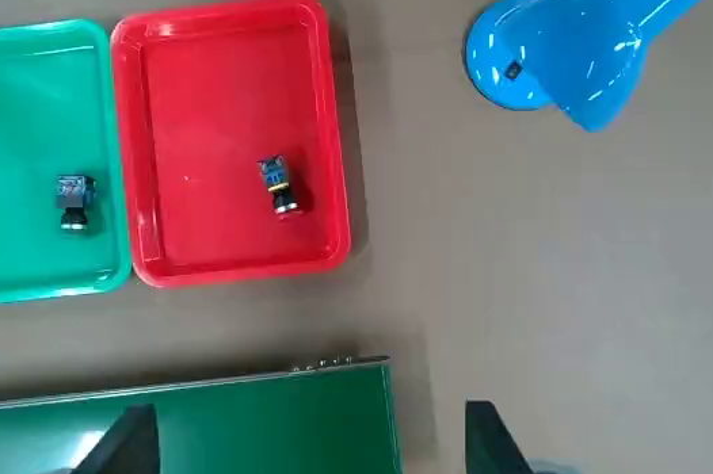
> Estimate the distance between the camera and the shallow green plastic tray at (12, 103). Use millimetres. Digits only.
661
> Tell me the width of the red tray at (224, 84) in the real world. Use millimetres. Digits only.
260
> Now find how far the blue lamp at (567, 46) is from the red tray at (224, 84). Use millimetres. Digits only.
432
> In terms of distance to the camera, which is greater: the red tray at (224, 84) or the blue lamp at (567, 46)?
red tray
